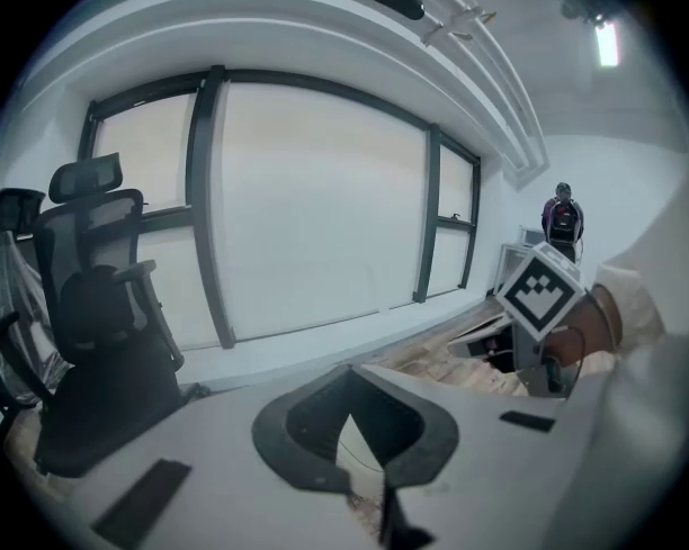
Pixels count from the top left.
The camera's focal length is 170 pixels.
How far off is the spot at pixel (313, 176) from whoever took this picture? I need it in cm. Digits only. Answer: 98.6
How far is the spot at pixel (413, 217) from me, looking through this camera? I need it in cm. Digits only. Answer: 140.7
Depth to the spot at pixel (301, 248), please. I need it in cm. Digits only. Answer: 107.3
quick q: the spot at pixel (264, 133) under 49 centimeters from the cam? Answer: no
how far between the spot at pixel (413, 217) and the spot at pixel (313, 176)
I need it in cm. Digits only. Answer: 91.9
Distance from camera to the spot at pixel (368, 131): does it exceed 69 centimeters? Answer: yes
